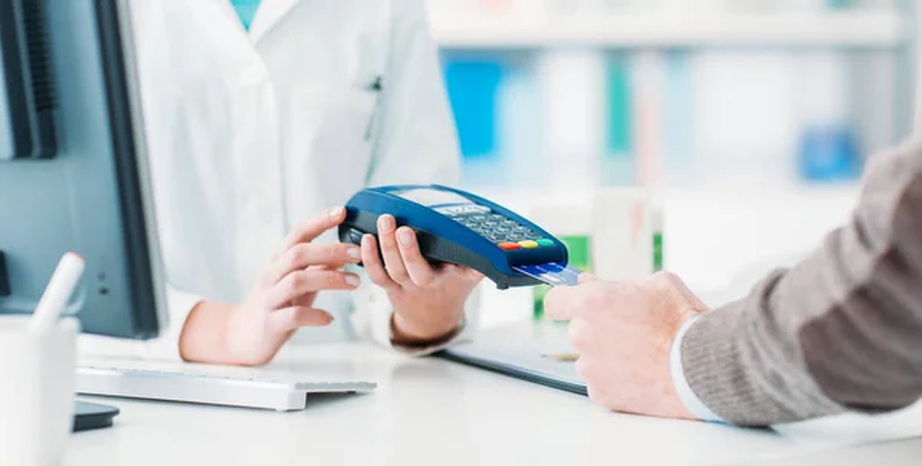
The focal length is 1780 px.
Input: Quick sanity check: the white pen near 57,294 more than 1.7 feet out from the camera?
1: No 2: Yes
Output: 2
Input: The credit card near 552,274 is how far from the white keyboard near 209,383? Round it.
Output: 1 foot
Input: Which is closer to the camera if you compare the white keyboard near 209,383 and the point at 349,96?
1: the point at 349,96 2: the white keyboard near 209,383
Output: 2
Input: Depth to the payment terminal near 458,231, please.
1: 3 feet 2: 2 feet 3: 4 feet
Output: 3
